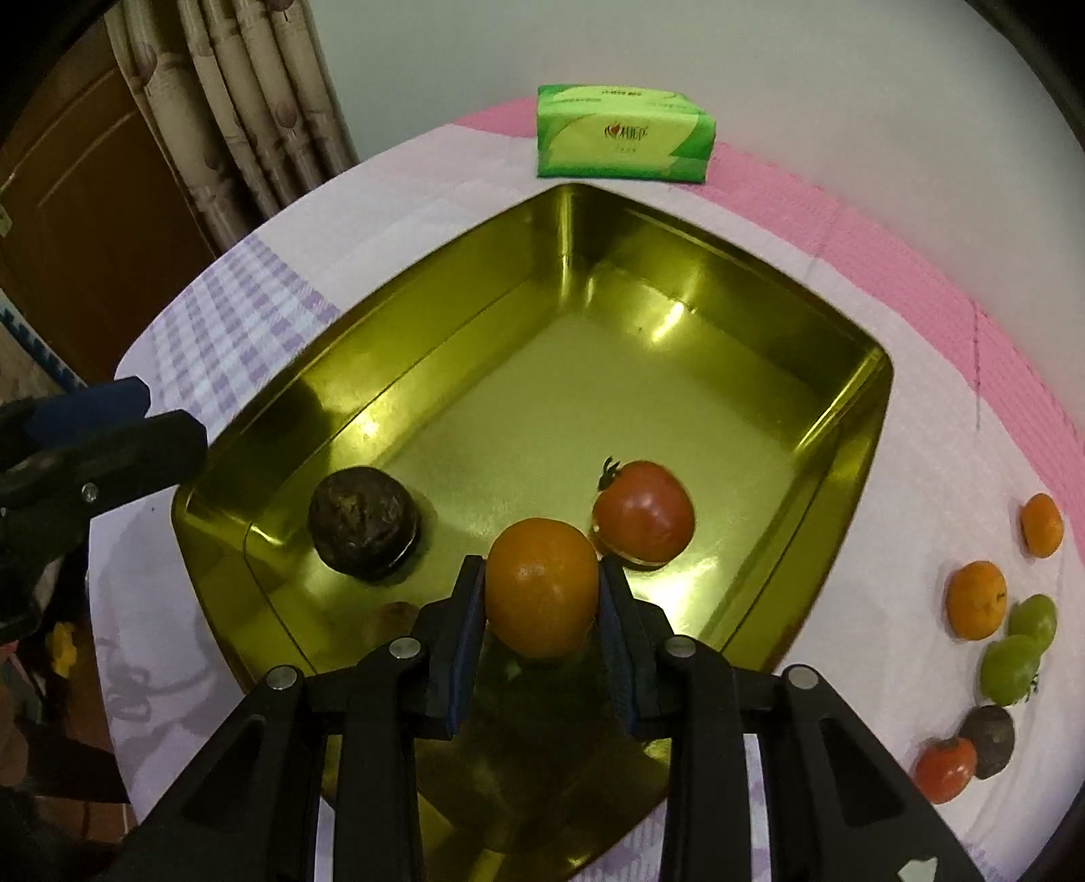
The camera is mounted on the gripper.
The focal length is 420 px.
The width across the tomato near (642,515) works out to 3.2 centimetres.
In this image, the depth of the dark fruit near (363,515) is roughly 12.7 centimetres.
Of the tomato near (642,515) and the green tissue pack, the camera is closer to the tomato.
